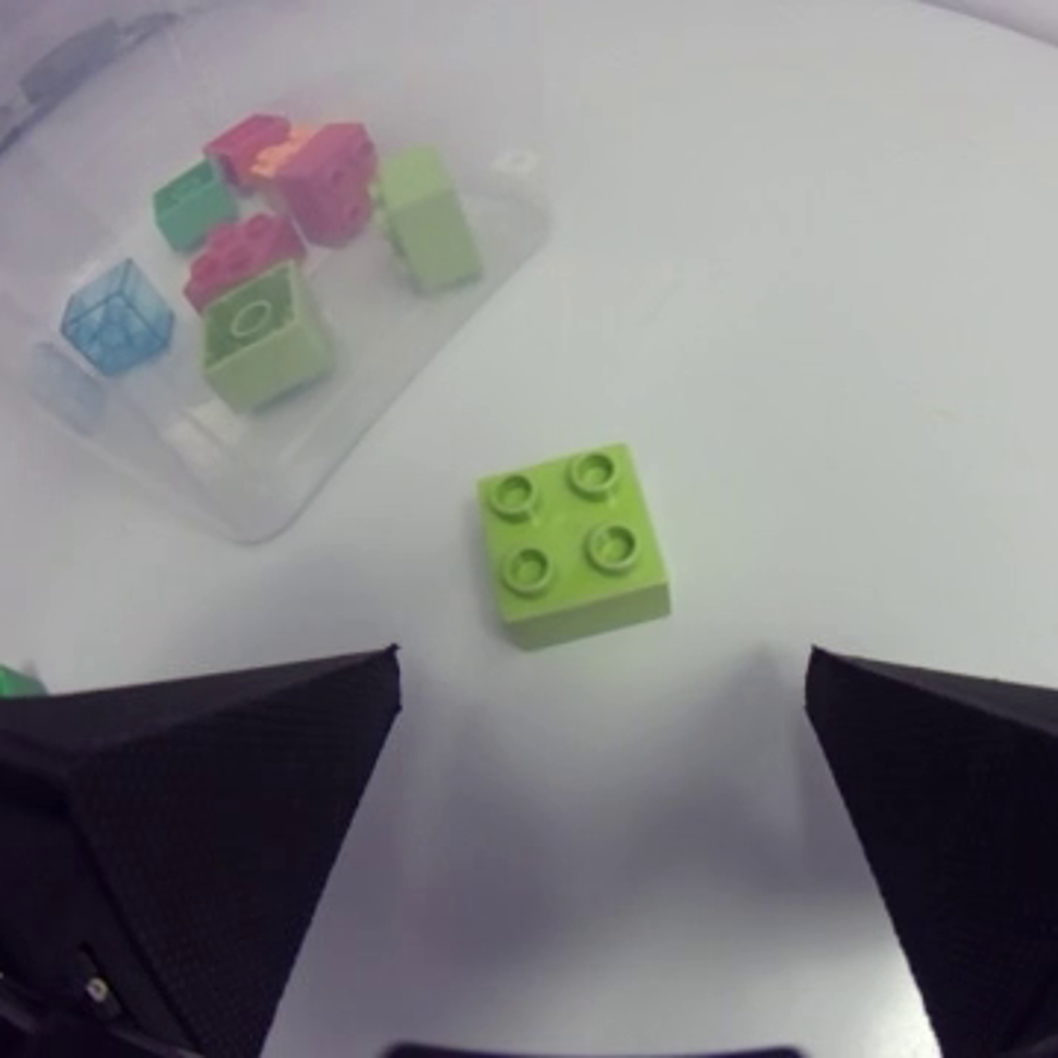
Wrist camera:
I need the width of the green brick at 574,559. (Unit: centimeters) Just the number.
3

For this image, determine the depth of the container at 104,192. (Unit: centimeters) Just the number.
25

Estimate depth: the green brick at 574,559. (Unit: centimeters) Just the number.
12

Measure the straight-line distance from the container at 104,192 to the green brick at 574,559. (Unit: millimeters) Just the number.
334

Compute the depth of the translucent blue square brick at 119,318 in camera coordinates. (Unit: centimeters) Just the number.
18

